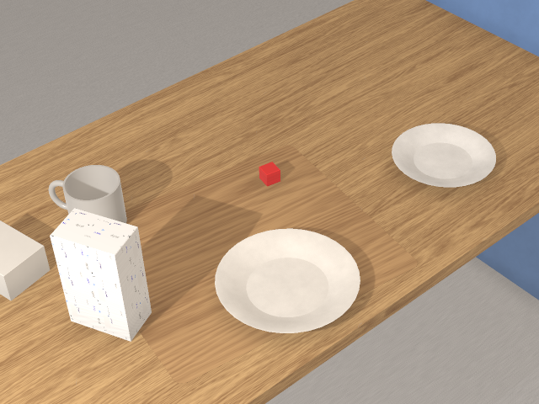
Of the box at (102, 273) and the plate at (444, 155), the camera is closer to the box.
Between pixel (379, 18) and the block at (269, 173), the more distant from the lens is pixel (379, 18).
Pixel (235, 309) and the block at (269, 173) sit about 0.3 metres from each other.
The mug at (91, 188) sits 1.5 metres from the camera.
The depth of pixel (144, 241) is 1.5 metres.
Pixel (295, 297) appears at a camera distance of 1.4 metres.
In this image, the depth of pixel (241, 320) is roughly 1.3 metres.
